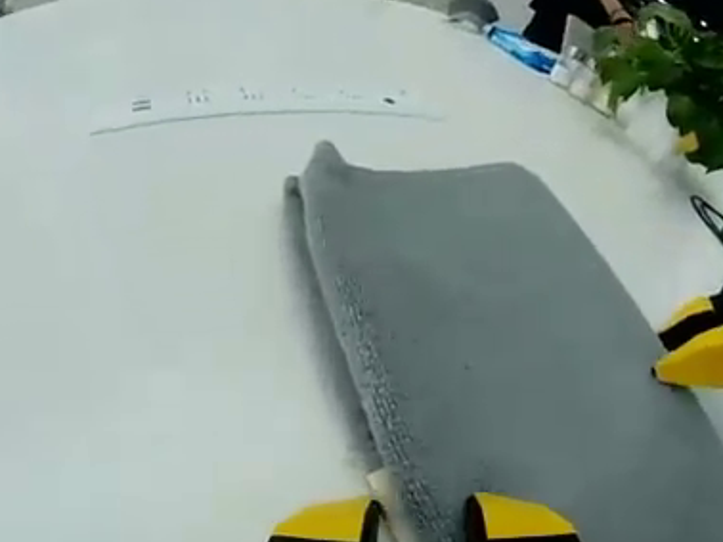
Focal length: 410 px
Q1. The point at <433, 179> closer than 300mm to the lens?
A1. Yes.

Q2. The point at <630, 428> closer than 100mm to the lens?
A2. No.

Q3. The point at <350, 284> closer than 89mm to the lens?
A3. No.

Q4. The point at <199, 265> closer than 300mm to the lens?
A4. Yes.

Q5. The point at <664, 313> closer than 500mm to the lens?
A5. Yes.

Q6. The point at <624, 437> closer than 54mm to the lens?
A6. No.

